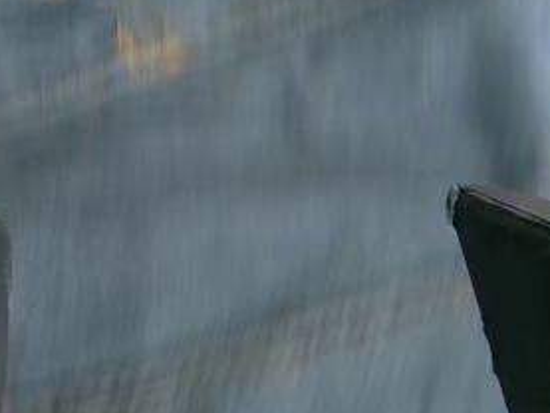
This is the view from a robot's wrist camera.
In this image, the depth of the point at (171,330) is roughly 20.2 cm.
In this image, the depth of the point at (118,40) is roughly 22.8 cm.
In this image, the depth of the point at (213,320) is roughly 21.0 cm.
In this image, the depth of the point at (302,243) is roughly 23.6 cm.
